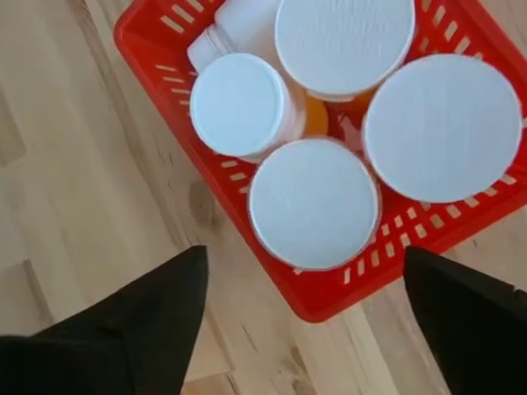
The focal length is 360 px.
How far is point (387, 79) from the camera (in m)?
0.113
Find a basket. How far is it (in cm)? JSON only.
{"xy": [159, 26], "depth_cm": 16.0}
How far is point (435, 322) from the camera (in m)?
0.089
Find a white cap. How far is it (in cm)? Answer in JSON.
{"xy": [443, 124], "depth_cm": 10.8}
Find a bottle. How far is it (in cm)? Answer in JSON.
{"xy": [343, 40], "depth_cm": 11.5}
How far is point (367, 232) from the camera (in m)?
0.119
